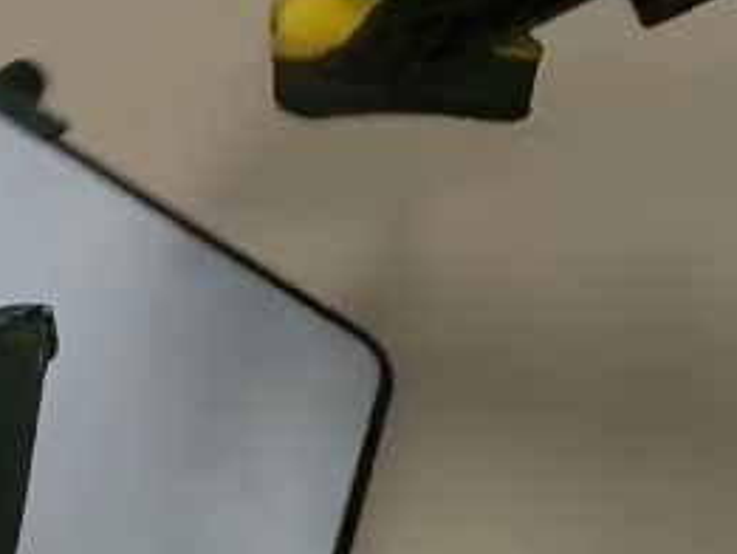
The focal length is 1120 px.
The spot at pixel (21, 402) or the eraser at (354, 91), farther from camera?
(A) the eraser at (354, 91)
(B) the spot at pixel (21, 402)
(A)
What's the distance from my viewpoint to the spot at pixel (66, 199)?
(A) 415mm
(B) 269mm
(B)
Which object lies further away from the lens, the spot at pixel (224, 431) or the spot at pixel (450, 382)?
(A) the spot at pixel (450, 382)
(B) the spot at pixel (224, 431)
(A)
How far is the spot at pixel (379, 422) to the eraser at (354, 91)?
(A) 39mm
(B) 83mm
(B)
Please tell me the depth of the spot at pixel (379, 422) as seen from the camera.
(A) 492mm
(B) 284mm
(B)
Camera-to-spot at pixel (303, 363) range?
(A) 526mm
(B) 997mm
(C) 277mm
(C)
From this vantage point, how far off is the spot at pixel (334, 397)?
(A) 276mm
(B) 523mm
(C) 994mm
(A)
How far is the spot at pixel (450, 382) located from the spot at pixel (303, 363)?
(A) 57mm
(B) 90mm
(A)
